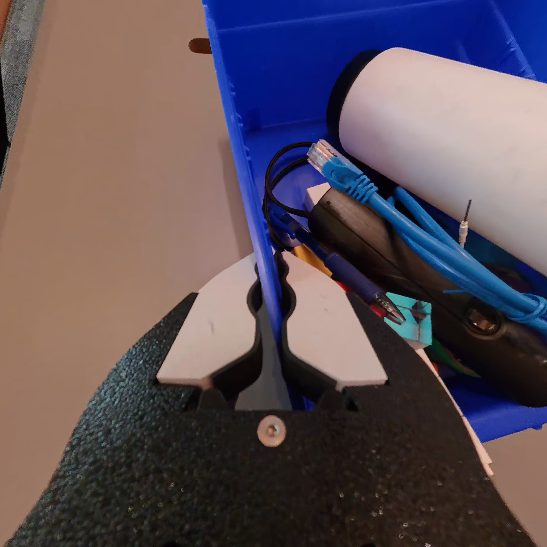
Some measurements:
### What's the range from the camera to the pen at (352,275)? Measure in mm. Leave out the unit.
131

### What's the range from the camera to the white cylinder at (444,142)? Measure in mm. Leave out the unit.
133

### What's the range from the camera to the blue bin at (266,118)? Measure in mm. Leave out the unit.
214

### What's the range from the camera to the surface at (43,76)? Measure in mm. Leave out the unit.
226

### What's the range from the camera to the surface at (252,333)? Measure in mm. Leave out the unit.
76

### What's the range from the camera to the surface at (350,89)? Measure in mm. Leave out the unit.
162

